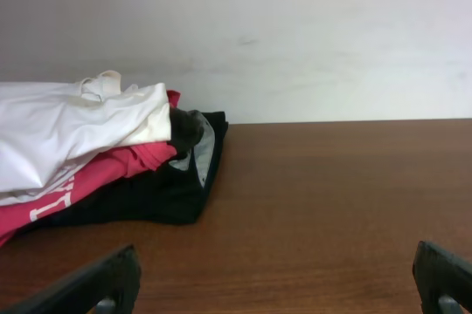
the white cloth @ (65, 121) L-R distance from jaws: 22.9 centimetres to the left
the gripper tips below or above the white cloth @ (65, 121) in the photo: below
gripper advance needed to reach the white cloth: 21.5 centimetres
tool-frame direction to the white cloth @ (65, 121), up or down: down
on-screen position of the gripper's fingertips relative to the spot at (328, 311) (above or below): above
